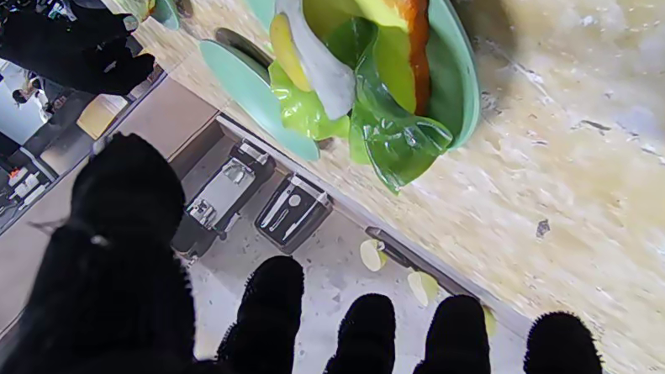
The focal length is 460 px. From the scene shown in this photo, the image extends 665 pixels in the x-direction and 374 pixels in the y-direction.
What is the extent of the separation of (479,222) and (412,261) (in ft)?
0.762

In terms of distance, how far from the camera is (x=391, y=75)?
242mm

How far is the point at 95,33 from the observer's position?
1.517 feet

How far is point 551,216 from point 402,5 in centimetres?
16.5

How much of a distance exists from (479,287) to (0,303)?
2.566 ft

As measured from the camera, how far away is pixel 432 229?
0.482 metres

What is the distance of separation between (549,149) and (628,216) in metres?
0.052

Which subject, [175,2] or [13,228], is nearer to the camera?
[175,2]

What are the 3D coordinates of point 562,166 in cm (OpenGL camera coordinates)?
(11.8, 1.0, -24.3)

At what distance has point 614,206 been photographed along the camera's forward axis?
237 millimetres

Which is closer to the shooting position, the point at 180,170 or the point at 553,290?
the point at 553,290

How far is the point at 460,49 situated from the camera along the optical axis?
0.207 m

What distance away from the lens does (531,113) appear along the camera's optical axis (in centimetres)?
22.8

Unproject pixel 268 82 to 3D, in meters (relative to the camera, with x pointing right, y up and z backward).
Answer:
(-0.062, 0.100, -0.446)

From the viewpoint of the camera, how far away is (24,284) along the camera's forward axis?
762 mm

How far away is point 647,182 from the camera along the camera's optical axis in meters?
0.208

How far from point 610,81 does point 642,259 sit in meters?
0.127

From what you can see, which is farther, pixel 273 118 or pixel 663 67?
pixel 273 118

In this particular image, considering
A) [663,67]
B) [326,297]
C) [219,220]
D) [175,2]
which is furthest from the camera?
[219,220]

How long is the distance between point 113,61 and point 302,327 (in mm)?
405

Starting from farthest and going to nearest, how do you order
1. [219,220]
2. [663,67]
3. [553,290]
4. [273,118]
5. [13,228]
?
[13,228] > [219,220] > [273,118] > [553,290] > [663,67]

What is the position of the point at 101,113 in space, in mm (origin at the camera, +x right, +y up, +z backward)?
(-471, 150, -918)

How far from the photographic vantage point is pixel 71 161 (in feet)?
2.876
